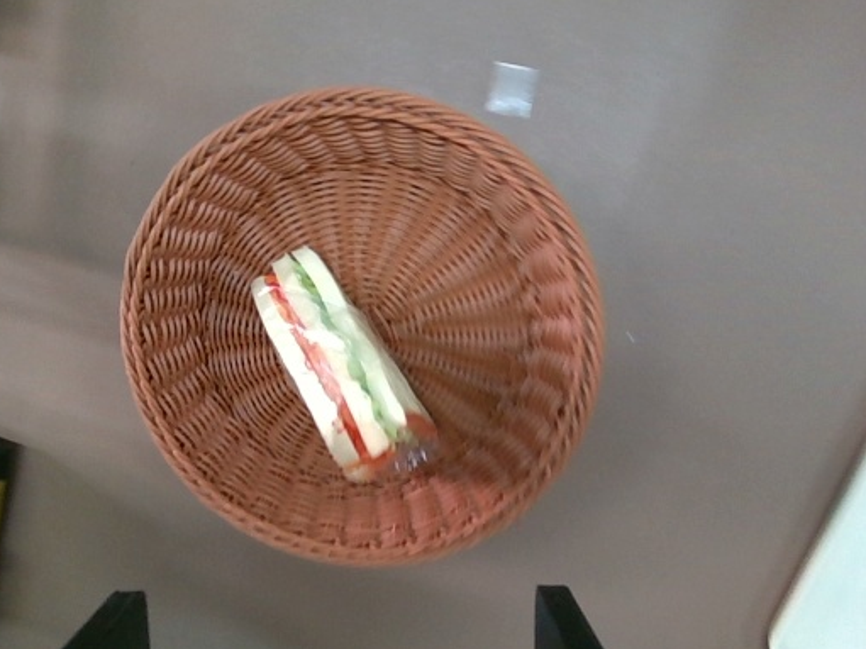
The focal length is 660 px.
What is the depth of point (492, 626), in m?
0.496
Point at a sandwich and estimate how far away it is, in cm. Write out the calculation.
Pixel: (343, 366)
Opposite edges: (300, 393), (378, 342)
Size in pixels = √((378 - 300)² + (393 - 342)²) = 93 px
Physical size ≈ 5.1 cm
Distance = focal length × physical size / size in pixels = 660 × 5.1 / 93 = 36.2 cm
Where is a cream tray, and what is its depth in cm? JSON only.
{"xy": [863, 602], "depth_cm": 46.3}
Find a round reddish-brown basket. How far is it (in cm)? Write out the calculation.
Pixel: (517, 246)
Opposite edges: (121, 327), (602, 327)
Size in pixels = 602 - 121 = 481 px
Physical size ≈ 29.0 cm
Distance = focal length × physical size / size in pixels = 660 × 29.0 / 481 = 39.8 cm
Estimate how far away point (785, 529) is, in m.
0.458
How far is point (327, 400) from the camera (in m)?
0.350
